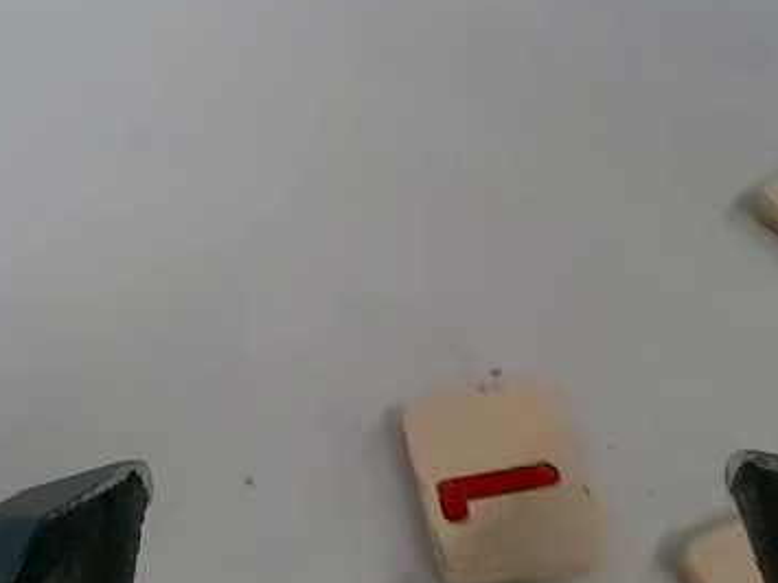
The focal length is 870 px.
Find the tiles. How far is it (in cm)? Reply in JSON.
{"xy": [498, 487], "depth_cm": 14.6}
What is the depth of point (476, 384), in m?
0.16
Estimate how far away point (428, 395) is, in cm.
15.8
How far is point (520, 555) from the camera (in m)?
0.14
